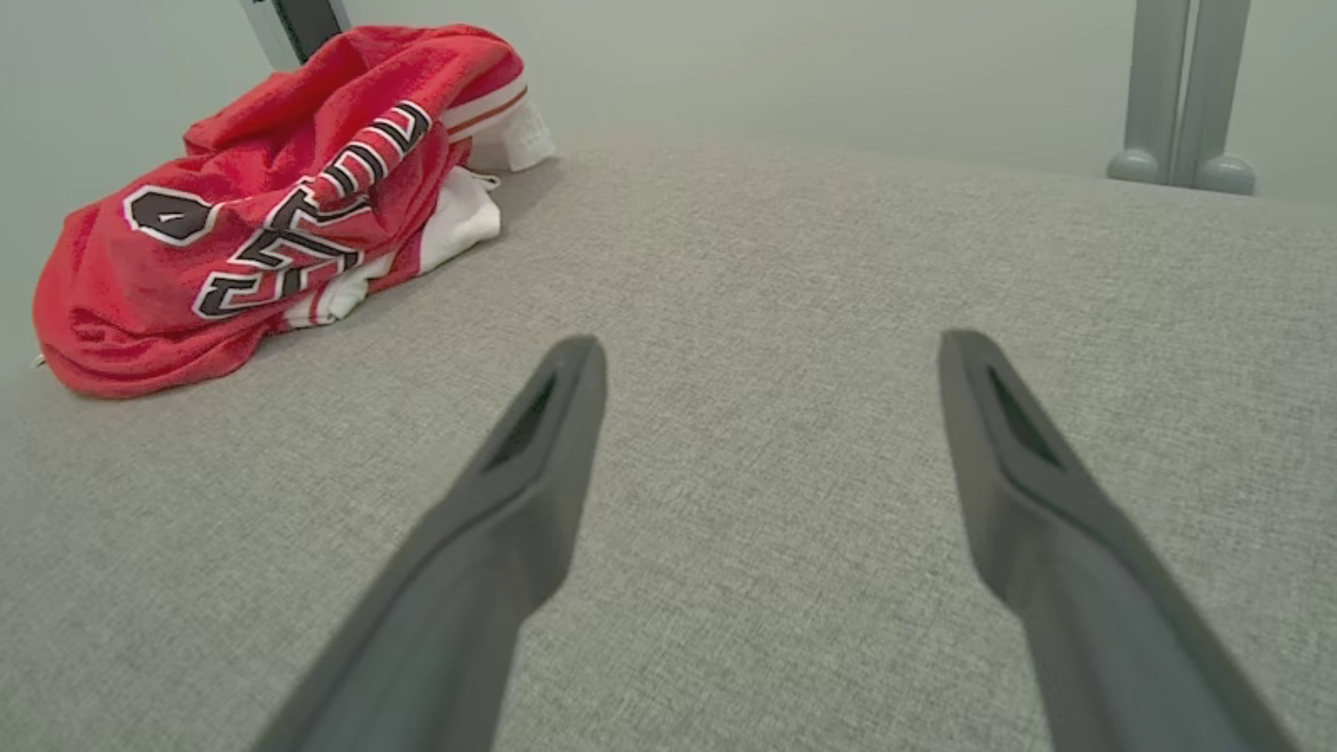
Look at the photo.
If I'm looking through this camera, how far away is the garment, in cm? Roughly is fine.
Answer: 34
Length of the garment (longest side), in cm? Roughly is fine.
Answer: 25
